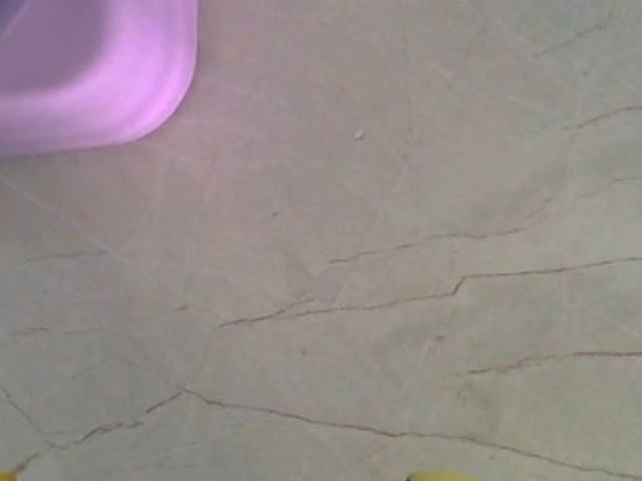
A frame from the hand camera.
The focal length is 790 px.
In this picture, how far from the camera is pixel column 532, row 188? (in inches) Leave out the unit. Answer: 6.1
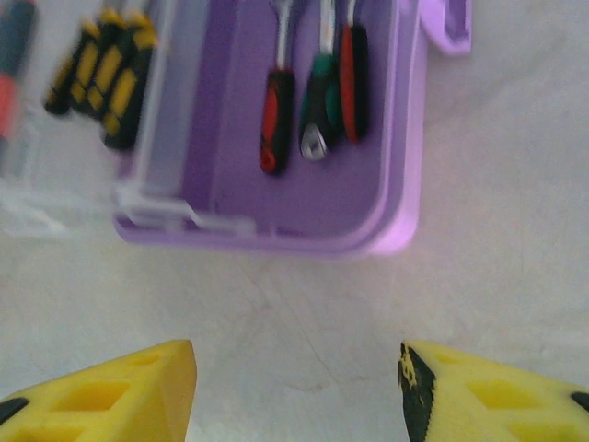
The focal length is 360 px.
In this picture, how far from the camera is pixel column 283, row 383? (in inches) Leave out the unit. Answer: 8.0
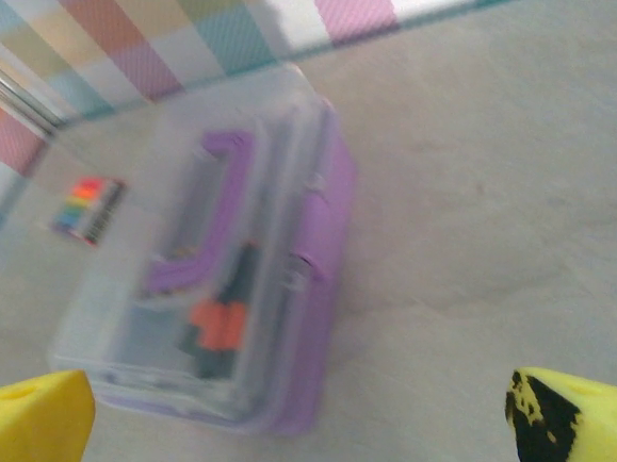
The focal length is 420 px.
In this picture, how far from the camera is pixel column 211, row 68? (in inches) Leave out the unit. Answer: 24.6
